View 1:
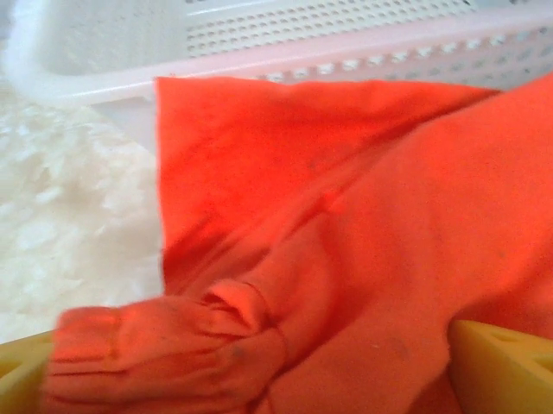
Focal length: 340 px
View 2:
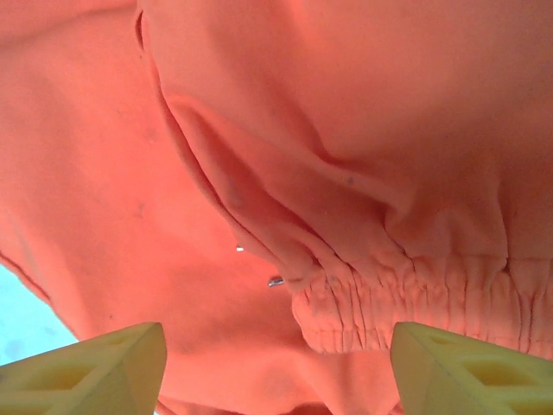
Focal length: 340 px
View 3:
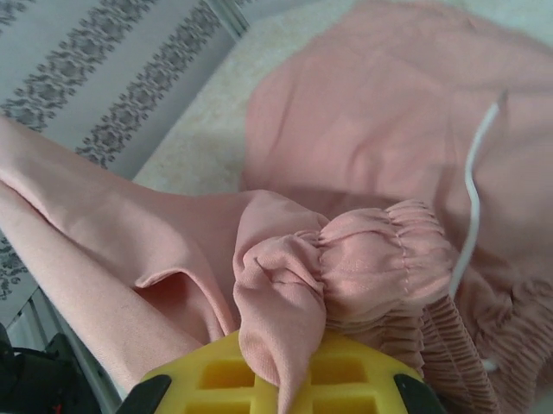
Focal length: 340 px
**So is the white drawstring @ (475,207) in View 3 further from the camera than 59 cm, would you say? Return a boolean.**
False

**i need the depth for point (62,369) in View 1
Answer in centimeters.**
It's 7.1 cm away.

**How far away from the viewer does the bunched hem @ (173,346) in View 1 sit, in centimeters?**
Roughly 7.0 cm.

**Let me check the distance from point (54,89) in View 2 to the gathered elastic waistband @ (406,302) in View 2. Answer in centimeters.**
It's about 21.2 cm.

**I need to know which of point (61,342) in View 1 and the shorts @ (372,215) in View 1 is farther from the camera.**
It's the shorts @ (372,215) in View 1.

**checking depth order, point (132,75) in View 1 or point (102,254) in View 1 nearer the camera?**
Looks like point (132,75) in View 1.

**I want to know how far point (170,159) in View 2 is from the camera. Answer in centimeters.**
It's about 18.4 cm away.

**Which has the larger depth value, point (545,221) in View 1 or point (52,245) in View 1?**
Point (52,245) in View 1, by depth.

